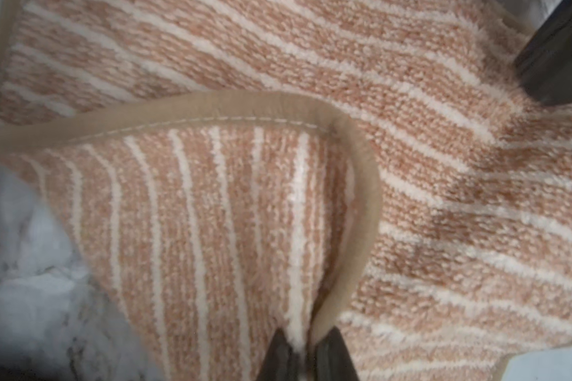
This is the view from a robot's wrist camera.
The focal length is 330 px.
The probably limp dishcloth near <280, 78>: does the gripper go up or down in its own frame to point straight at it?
Up.

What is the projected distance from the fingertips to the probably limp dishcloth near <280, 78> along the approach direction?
0.053 m.

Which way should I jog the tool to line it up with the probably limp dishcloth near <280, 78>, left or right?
Left.

